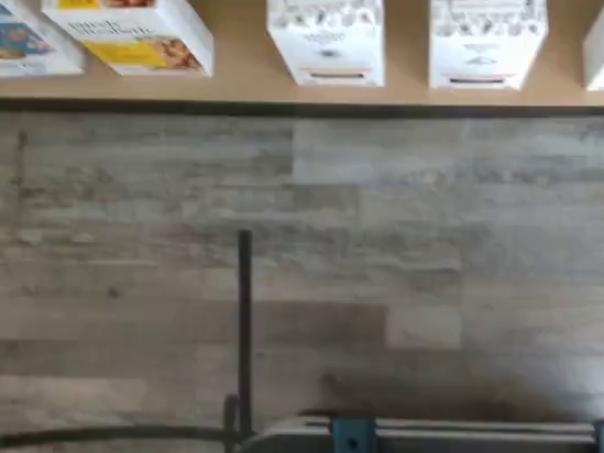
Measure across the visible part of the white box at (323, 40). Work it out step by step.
Actual size ≈ 12.4 cm
Edge pixels: (274, 40), (383, 40)
Size in the image = 383 − 274 = 109 px
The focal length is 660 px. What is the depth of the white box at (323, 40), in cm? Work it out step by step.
Distance = focal length × actual size / size in the image = 660 × 12.4 / 109 = 75.1 cm
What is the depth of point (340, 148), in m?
0.97
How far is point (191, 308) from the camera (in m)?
0.98
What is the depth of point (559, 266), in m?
0.93
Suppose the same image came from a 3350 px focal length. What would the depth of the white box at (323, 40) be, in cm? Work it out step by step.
Distance = focal length × actual size / size in the image = 3350 × 12.4 / 109 = 381.1 cm
